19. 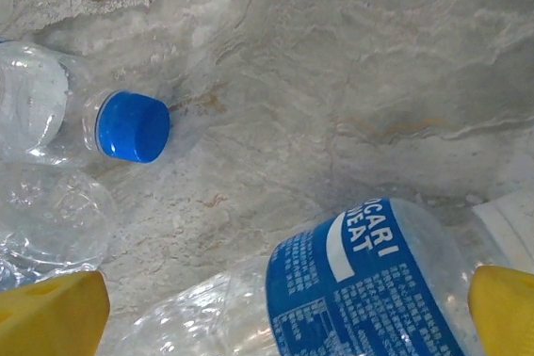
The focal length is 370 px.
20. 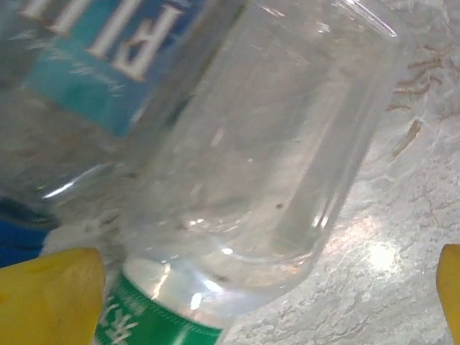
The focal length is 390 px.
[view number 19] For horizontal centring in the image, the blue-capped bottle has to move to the right.
